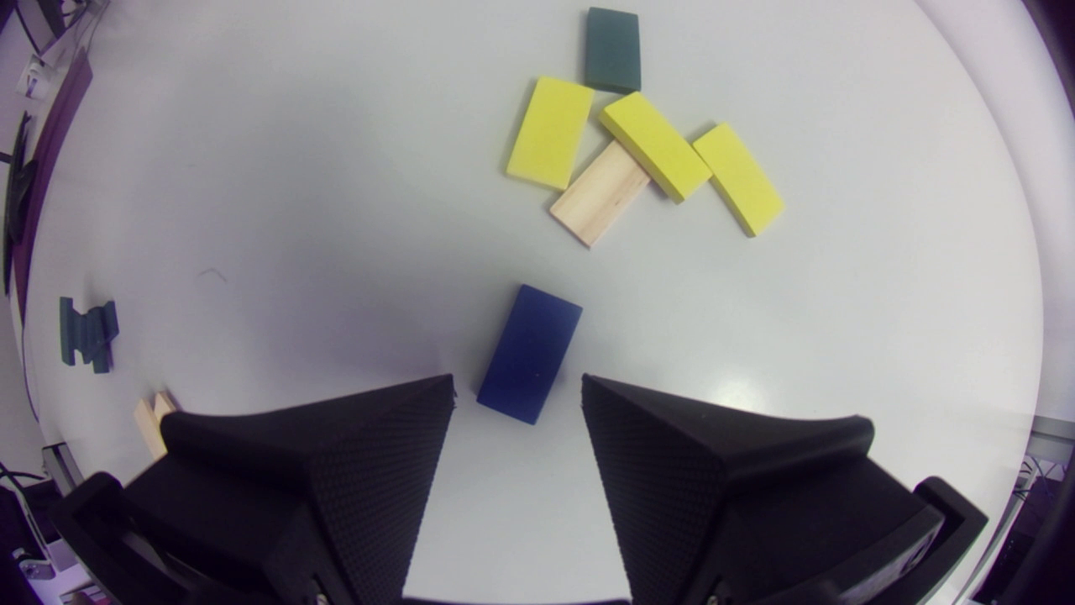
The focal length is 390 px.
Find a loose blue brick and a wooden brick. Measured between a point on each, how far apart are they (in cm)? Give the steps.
Loose blue brick: pixel (529, 353), depth ≈ 12.2 cm
Wooden brick: pixel (599, 195), depth ≈ 12.4 cm
Difference in the image plane ≈ 5.7 cm
Depth difference = 12.4 - 12.2 = 0.2 cm
Straight-line distance = √(difference in the image plane² + depth difference²) = √(5.7² + 0.2²) = 5.7 cm
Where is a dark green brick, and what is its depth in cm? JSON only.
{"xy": [613, 50], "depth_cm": 12.6}
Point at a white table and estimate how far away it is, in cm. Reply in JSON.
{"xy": [294, 211], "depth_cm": 13.0}
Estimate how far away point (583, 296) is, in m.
0.127
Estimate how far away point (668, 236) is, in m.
0.127
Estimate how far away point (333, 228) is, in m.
0.130
